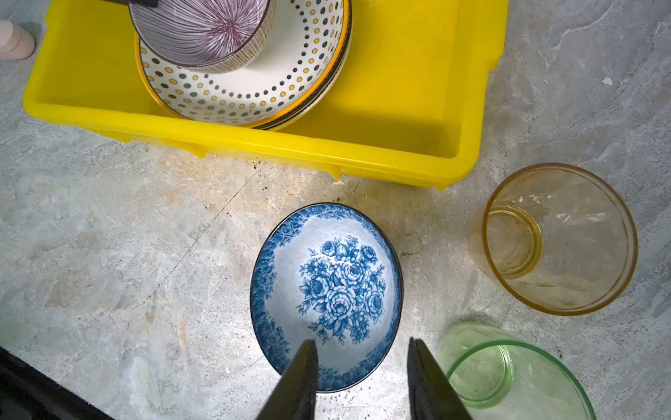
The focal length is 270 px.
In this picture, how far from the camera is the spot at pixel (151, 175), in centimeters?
32.8

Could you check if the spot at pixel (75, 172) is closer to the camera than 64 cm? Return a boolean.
True

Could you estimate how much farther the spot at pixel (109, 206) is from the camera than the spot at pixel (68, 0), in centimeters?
8.3

